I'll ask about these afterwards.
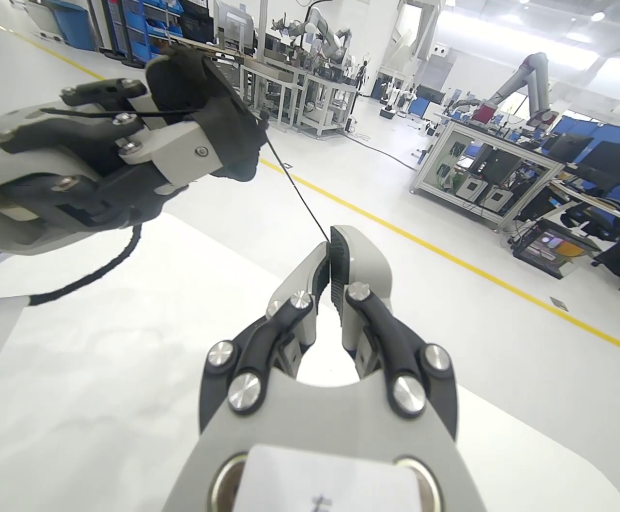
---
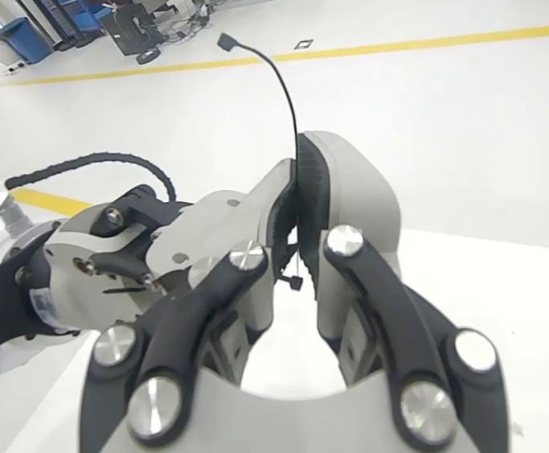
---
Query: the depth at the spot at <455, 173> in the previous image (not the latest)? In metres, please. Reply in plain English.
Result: The picture puts the spot at <455, 173> in the previous image (not the latest) at a depth of 2.89 m.
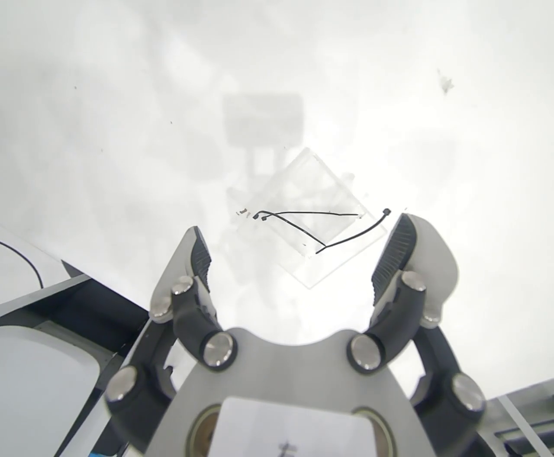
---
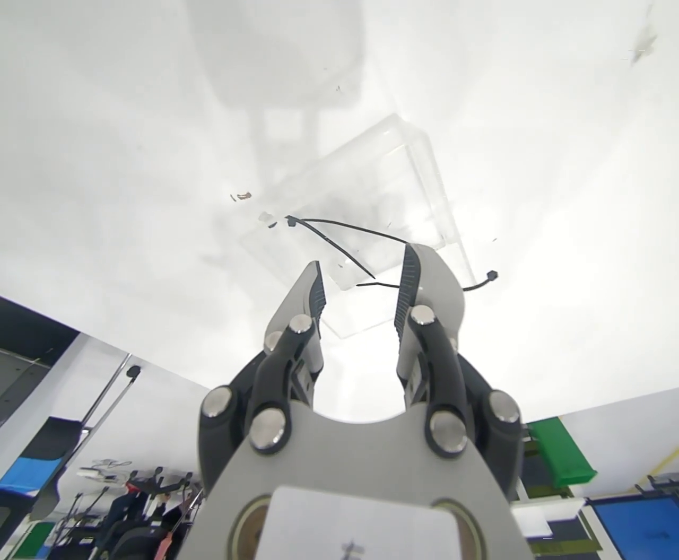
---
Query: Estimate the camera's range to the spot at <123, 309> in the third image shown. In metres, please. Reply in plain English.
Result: In camera coordinates, the spot at <123, 309> in the third image shown has a depth of 0.49 m.
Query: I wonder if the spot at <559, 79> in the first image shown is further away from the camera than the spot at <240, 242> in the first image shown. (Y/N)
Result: Y
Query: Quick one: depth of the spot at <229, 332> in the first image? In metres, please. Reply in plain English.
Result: The distance from the camera to the spot at <229, 332> in the first image is 0.35 m.
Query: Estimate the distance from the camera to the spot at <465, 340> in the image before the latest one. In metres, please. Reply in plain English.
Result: The spot at <465, 340> in the image before the latest one lies at roughly 0.28 m from the camera.
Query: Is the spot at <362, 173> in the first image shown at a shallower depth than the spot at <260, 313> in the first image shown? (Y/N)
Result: N
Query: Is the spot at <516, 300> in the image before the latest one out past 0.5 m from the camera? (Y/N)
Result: N
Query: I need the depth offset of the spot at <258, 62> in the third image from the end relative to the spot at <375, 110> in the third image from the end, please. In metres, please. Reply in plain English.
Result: Subtracting the depth of the spot at <375, 110> in the third image from the end from that of the spot at <258, 62> in the third image from the end gives 0.81 m.
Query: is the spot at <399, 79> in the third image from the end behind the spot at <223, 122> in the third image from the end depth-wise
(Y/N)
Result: N
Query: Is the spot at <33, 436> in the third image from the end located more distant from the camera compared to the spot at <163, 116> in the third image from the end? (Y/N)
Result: N
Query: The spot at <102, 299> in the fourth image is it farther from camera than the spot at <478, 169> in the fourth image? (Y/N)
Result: Y
